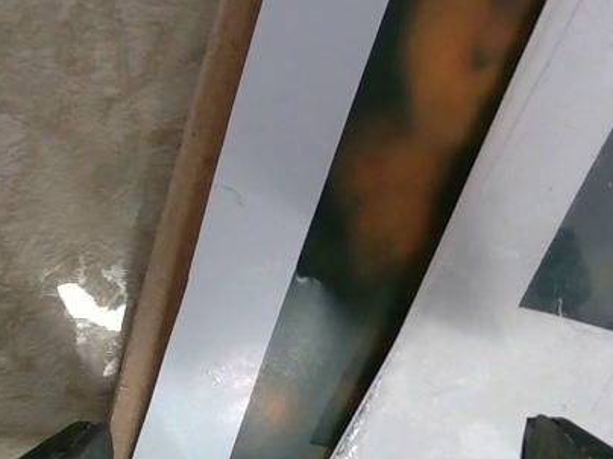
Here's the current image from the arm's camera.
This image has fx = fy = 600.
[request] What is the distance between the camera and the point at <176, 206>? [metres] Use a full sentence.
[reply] The estimated depth of the point at <176, 206> from the camera is 0.086 m.
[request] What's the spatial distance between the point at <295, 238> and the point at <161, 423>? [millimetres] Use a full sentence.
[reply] A straight line from the point at <295, 238> to the point at <161, 423> would be 40 mm long.
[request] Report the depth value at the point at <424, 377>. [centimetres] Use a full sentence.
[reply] The z-distance from the camera to the point at <424, 377> is 11.6 cm.
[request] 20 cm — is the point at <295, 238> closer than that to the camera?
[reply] yes
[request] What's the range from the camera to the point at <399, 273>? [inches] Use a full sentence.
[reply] From where the picture was taken, the point at <399, 273> is about 4.1 in away.
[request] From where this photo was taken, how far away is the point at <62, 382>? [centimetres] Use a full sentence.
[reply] The camera is separated from the point at <62, 382> by 9.3 cm.
